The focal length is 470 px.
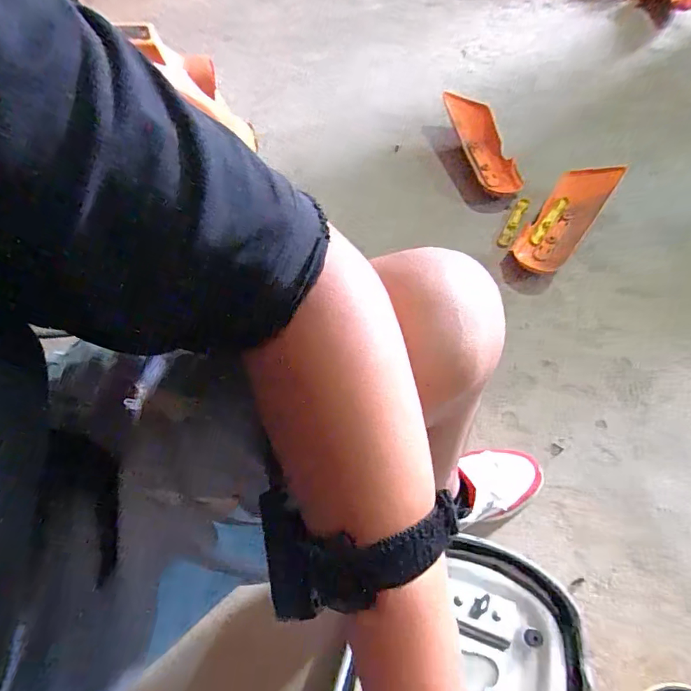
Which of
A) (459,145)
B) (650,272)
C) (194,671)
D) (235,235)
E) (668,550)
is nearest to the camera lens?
(235,235)

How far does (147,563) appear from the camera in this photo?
317mm

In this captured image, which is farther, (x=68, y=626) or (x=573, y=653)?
(x=573, y=653)

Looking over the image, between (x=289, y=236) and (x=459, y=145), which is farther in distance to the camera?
(x=459, y=145)

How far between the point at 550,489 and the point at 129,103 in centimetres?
76.0

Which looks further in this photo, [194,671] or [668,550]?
[668,550]

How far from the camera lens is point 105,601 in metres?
0.309

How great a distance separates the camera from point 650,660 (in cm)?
62.7

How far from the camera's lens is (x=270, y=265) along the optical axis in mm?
205

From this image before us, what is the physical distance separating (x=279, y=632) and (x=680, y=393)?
760 millimetres

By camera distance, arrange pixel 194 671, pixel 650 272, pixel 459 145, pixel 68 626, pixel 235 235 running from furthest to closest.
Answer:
1. pixel 459 145
2. pixel 650 272
3. pixel 194 671
4. pixel 68 626
5. pixel 235 235

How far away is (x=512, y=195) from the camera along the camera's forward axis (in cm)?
105.2

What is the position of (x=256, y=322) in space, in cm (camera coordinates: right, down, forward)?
(-4.4, -1.1, 23.3)

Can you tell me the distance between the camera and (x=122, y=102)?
16.5cm

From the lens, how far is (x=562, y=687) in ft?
1.802

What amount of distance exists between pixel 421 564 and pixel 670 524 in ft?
2.277

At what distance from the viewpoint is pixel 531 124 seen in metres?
1.255

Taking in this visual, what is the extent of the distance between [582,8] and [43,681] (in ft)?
6.364

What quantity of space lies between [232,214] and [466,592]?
58.0 centimetres

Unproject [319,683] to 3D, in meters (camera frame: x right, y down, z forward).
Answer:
(-0.034, 0.439, 0.610)

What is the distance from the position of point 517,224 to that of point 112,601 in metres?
0.979

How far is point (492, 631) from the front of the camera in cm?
57.4

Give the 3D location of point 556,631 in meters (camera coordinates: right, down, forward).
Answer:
(0.259, 0.351, 0.577)
